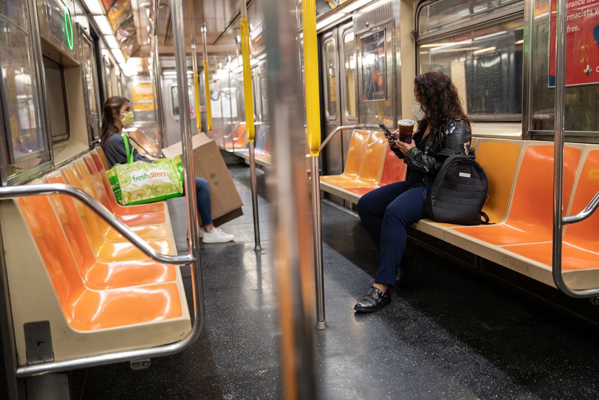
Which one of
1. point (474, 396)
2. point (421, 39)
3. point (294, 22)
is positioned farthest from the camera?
point (421, 39)

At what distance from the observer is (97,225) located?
3.11 m

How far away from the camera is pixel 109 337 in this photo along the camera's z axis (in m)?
1.85

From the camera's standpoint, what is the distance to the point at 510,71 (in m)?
3.82

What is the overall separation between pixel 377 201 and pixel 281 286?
3.25 m

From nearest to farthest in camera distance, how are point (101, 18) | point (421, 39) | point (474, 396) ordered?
point (474, 396), point (421, 39), point (101, 18)

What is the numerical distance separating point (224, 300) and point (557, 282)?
2067mm

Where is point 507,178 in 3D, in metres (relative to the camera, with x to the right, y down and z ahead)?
(1.32, -0.14, 3.43)

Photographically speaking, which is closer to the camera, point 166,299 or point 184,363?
point 166,299

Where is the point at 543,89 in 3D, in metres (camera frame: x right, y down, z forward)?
(1.49, -0.68, 3.31)

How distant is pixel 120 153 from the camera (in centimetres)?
473

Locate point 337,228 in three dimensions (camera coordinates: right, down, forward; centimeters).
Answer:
(39, 29, 555)

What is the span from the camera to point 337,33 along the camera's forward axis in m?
6.78

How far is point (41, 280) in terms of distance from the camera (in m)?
1.83

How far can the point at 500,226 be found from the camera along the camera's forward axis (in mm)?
3264

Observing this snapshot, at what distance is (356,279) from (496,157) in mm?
1263

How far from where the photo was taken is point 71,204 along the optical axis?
2596mm

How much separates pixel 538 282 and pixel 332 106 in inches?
176

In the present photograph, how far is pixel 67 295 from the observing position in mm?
2031

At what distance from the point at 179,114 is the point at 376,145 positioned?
3808 millimetres

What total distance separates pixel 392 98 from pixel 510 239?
8.72ft

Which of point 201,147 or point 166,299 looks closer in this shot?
point 166,299
